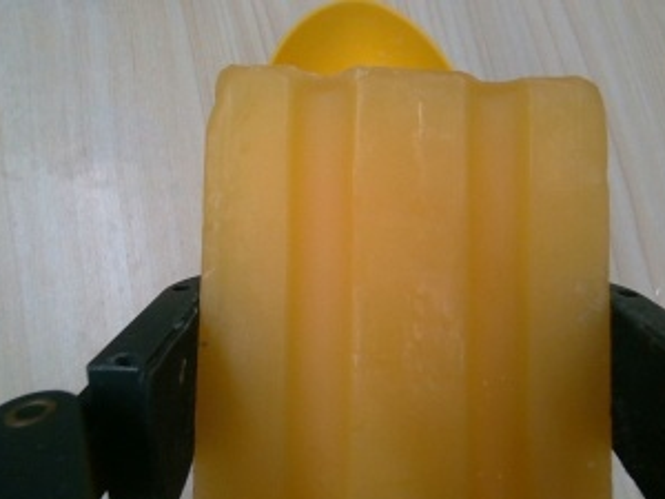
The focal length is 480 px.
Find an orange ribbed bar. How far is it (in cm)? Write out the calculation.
Location: (404, 353)
Endpoints: (202, 299), (606, 299)
Apparent size = 606 − 202 = 404 px
Real size ≈ 6.6 cm
Distance = focal length × real size ÷ apparent size = 480 × 6.6 ÷ 404 = 7.8 cm
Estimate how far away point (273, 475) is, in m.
0.08
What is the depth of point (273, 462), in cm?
7.7
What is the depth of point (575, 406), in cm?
7.7
